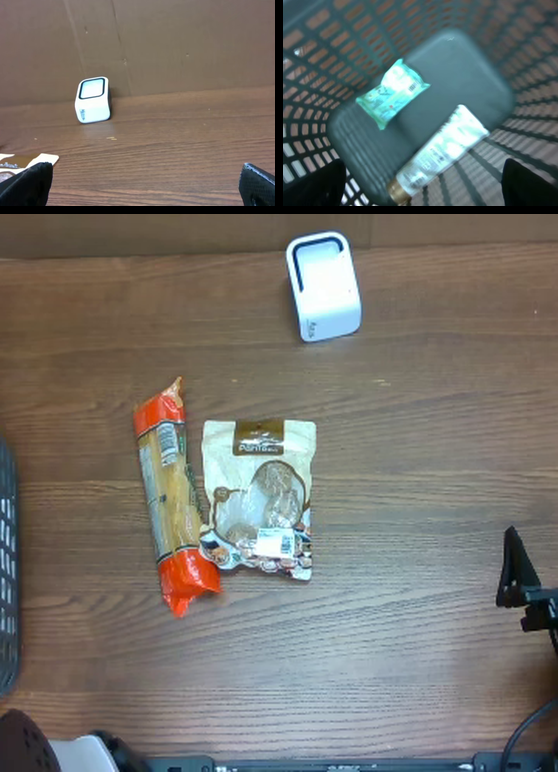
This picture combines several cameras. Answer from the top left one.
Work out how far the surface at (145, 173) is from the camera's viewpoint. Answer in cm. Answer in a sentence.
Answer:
In camera coordinates, the surface at (145, 173) has a depth of 33.6 cm.
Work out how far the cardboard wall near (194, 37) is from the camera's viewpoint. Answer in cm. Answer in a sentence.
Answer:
In camera coordinates, the cardboard wall near (194, 37) has a depth of 54.3 cm.
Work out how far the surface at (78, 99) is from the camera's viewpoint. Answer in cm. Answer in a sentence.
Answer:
In camera coordinates, the surface at (78, 99) has a depth of 53.2 cm.
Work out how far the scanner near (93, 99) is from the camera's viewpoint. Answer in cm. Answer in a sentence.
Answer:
In camera coordinates, the scanner near (93, 99) has a depth of 52.0 cm.
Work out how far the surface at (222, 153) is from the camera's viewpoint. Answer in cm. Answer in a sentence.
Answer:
In camera coordinates, the surface at (222, 153) has a depth of 34.6 cm.
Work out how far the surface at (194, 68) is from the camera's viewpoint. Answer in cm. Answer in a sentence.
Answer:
In camera coordinates, the surface at (194, 68) has a depth of 58.0 cm.
